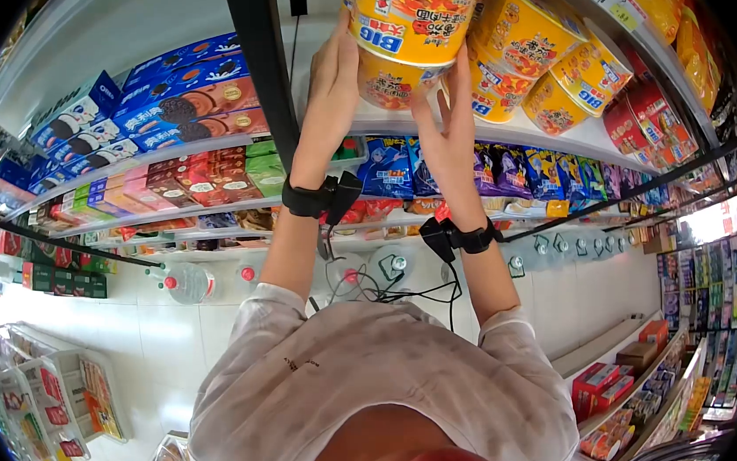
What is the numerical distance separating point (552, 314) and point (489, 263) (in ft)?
6.460

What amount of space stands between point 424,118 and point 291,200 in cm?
17.5

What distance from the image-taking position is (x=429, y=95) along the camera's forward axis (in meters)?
0.351

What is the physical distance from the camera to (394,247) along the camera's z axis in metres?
1.253

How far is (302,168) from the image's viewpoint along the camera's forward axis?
27.9cm

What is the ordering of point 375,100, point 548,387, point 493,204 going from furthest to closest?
point 493,204
point 375,100
point 548,387

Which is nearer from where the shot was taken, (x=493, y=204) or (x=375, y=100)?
(x=375, y=100)

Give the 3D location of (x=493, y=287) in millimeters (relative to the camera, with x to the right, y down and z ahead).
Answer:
(183, 82, 360)

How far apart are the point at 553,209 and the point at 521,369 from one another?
1048mm

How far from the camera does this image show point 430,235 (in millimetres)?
346

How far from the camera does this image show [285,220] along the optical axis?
1.068 feet

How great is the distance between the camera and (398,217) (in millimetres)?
898

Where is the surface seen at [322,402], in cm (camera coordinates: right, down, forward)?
(-4.2, 15.7, 20.9)

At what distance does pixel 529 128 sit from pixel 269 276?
494 millimetres

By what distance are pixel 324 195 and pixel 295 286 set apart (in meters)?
0.143

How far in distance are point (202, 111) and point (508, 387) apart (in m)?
0.461

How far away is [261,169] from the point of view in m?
0.472

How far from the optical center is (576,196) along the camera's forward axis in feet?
2.229

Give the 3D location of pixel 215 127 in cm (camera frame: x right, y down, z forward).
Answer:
(-19.8, -13.6, 29.2)

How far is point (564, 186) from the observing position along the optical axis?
667 mm

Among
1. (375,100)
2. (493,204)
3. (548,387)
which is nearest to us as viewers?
(548,387)
